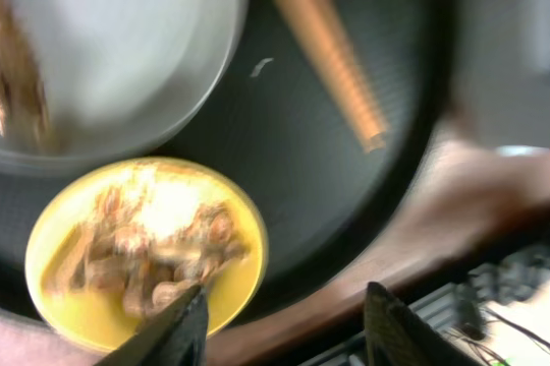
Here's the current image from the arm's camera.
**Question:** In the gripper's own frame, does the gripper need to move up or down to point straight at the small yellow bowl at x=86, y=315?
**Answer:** down

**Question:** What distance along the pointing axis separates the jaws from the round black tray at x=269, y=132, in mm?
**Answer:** 150 mm

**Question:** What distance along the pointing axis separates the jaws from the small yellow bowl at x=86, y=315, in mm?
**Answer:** 66 mm

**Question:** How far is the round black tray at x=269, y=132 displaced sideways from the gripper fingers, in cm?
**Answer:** 1.3 cm left

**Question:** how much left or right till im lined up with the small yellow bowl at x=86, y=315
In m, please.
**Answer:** 0.117 m left

